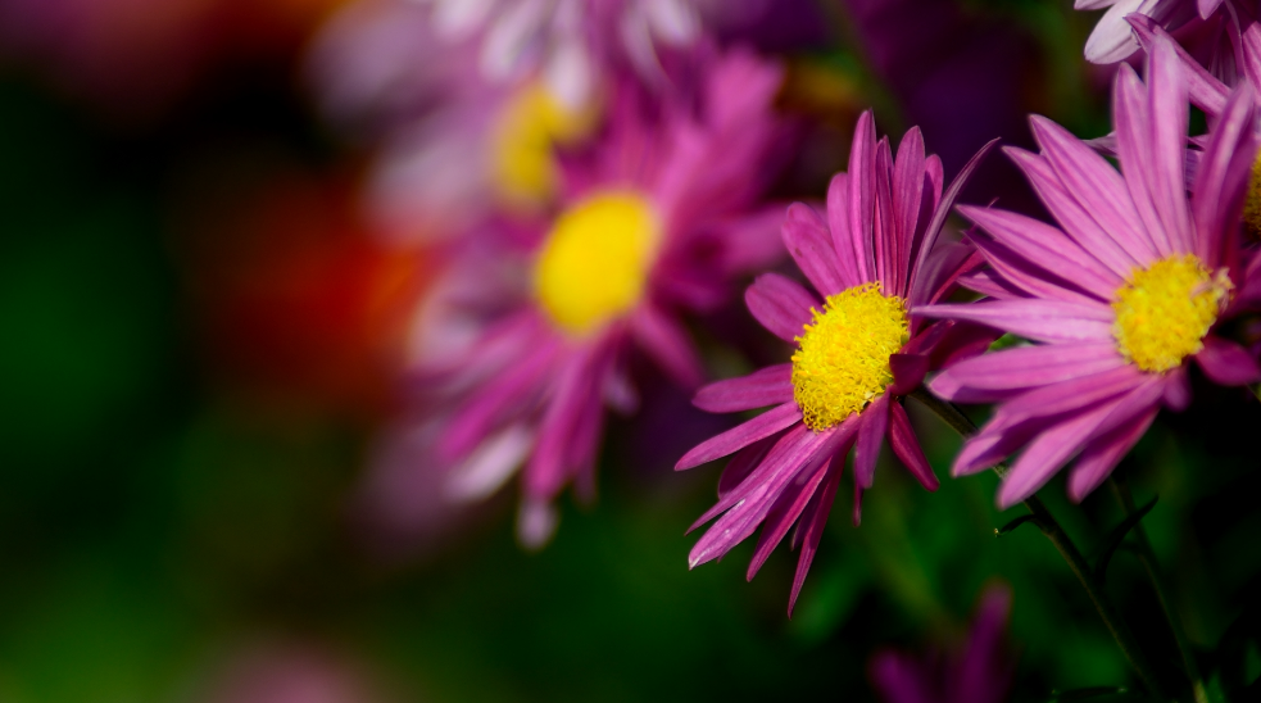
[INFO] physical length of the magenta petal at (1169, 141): 20 mm
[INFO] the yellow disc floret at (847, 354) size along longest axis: 16 mm
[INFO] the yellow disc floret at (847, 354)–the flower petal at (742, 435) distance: 15 mm
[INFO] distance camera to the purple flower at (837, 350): 168 mm
